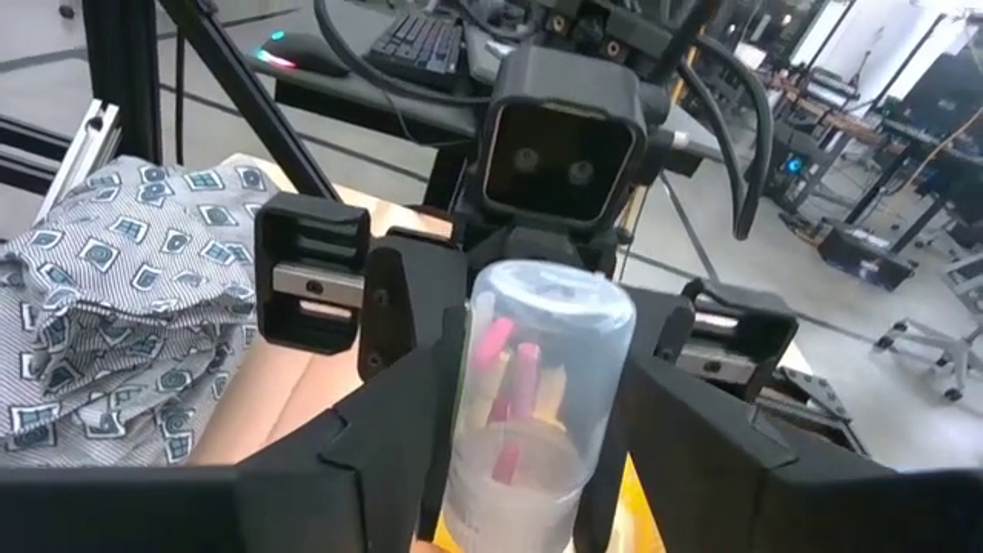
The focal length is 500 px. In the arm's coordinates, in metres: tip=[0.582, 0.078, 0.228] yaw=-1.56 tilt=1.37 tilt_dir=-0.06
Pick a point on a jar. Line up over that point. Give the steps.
Jar: at (529, 407)
Spot straight below the gripper: (535, 366)
Error right in the image ≈ -0.004 m
Error up in the image ≈ -0.016 m
Image right, in the arm's axes = (cos(yaw), sin(yaw)) = (cos(-1.56), sin(-1.56)) = (0.011, -1.000)
Image up, in the arm's axes = (-sin(yaw), cos(yaw)) = (1.000, 0.011)
Move = error right × image right + error up × image up = -0.004 × (0.011, -1.000) + (-0.016) × (1.000, 0.011) = (-0.016, 0.004) m
New position = tip + move = (0.582, 0.078) + (-0.016, 0.004) = (0.566, 0.082) m
Distance to move = √((-0.016)² + 0.004²) = 0.016 m
Lined up to begin with (within 0.02 m)? 0.016 < 0.02, so yes
